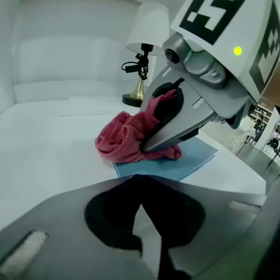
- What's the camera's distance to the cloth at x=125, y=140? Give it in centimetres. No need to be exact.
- about 12 cm
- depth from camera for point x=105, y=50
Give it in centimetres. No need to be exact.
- about 32 cm
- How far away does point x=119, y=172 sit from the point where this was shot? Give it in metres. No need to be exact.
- about 0.12 m
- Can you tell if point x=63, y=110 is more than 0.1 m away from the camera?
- yes
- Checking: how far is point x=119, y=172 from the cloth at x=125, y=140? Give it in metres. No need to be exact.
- about 0.04 m
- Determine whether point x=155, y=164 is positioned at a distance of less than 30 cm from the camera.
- yes
